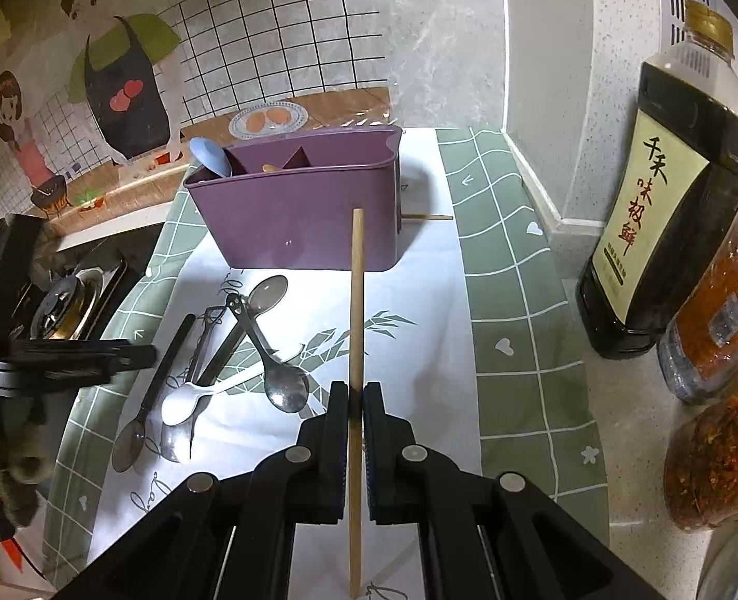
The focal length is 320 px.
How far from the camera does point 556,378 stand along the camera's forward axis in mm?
197

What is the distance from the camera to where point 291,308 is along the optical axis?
27.2 cm

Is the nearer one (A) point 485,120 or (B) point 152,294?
(B) point 152,294

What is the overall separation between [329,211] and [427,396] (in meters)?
0.156

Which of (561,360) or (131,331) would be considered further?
(131,331)

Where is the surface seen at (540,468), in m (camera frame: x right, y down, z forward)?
(0.109, 0.104, 0.159)

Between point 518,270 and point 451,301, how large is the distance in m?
0.065

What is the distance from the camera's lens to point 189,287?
0.303 metres

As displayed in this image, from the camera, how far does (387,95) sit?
1.100 feet

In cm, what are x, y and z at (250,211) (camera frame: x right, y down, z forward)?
(-10.0, -7.6, 25.2)

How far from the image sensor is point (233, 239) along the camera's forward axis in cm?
28.2

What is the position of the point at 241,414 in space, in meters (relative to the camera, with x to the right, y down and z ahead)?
(-0.093, 0.084, 0.211)

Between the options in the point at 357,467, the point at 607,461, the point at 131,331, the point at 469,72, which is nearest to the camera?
the point at 357,467

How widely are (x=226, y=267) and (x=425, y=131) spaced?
292 mm

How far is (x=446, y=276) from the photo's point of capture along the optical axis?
27.5cm

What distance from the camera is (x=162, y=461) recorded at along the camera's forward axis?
0.187 meters

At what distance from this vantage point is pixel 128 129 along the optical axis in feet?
1.157

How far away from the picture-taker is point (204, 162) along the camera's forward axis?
0.255 m

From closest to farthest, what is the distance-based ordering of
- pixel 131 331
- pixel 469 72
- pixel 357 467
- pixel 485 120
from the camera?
pixel 357 467, pixel 131 331, pixel 469 72, pixel 485 120

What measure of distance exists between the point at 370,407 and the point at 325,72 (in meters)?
0.384

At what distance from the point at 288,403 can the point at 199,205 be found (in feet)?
0.635

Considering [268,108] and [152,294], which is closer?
[152,294]

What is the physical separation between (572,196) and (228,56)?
41.7 centimetres
